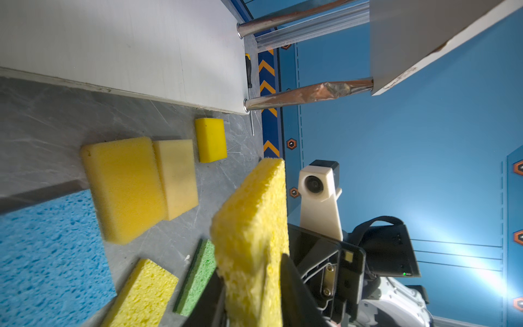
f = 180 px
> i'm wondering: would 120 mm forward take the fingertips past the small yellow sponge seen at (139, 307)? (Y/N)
Y.
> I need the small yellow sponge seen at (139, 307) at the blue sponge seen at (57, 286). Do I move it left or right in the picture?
Left.
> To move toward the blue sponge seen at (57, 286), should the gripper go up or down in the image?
Down.
